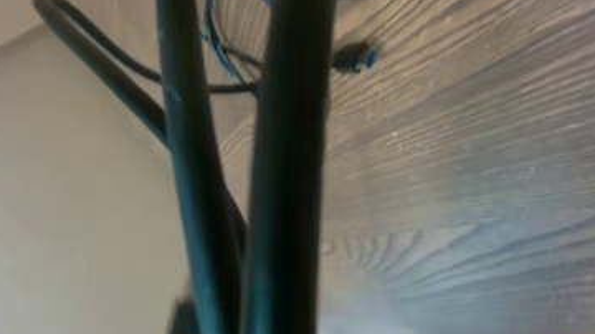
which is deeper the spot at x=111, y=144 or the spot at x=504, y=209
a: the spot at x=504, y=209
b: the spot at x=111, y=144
b
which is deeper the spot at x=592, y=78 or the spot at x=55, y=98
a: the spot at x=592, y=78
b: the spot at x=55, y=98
b
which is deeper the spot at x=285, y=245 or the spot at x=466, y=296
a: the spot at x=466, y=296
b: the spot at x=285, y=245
a
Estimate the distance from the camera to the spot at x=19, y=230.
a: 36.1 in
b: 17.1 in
a
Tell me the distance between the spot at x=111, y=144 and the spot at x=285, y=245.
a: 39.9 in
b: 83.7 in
a
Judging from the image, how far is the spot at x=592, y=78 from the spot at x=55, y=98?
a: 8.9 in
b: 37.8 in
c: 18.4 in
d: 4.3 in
b
